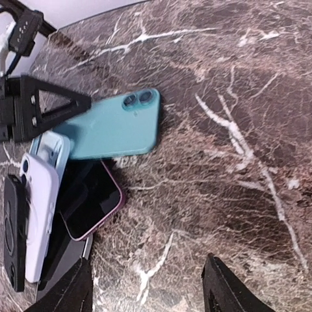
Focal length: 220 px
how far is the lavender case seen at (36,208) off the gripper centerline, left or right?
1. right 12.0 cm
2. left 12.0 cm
2. left 12.0 cm
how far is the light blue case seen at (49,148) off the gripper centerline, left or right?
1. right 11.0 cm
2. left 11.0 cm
2. left 11.0 cm
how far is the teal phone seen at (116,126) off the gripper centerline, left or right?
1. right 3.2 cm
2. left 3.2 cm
2. left 3.2 cm
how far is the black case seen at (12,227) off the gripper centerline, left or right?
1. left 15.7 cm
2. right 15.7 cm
1. left 15.7 cm
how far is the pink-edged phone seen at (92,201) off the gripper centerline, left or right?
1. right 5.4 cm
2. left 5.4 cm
2. left 5.4 cm
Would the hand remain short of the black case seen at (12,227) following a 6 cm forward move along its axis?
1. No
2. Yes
2. Yes
